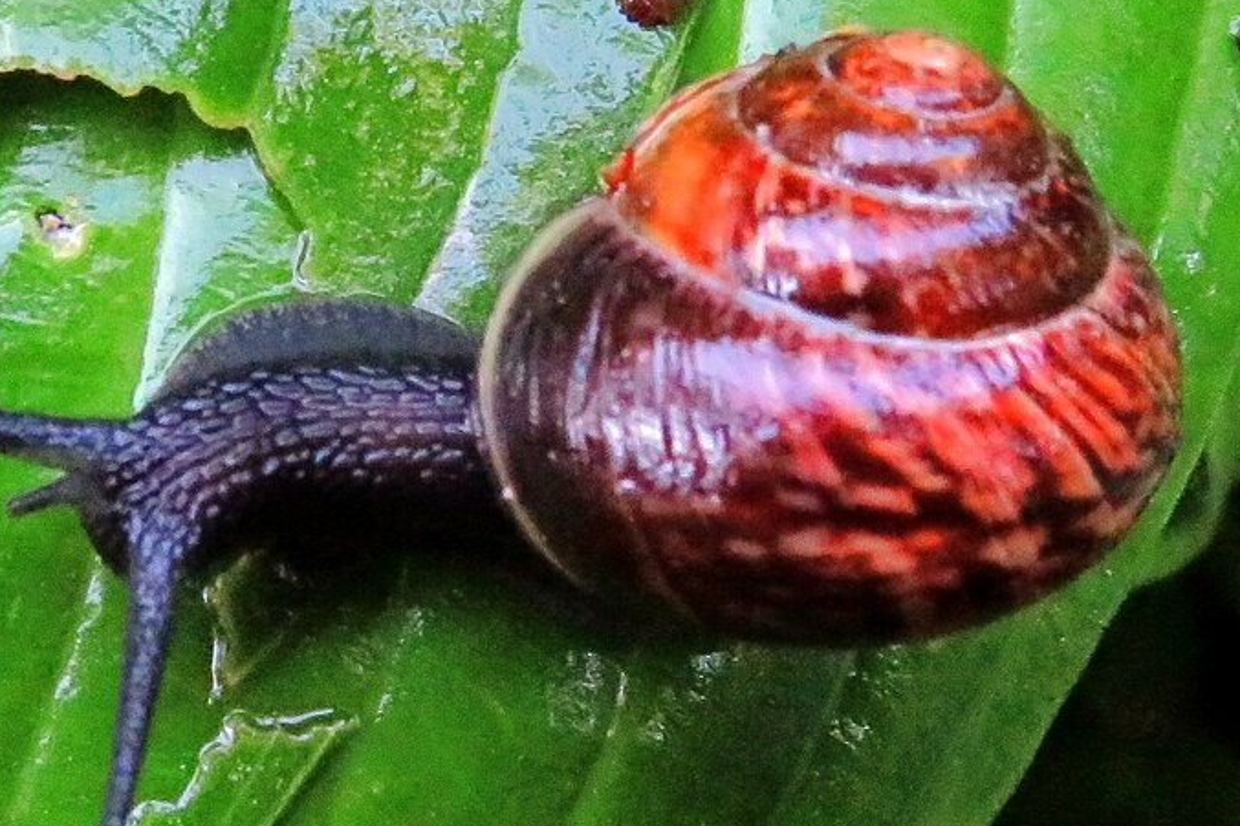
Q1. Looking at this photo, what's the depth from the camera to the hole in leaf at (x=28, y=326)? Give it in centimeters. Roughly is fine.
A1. Approximately 8 cm.

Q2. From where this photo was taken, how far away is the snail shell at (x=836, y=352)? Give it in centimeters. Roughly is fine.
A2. Approximately 8 cm.

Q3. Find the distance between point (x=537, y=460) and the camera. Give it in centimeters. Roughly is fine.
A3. Approximately 8 cm.

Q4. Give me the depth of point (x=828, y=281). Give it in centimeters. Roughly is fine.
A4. Approximately 8 cm.

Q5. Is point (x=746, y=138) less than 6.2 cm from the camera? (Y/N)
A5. N.

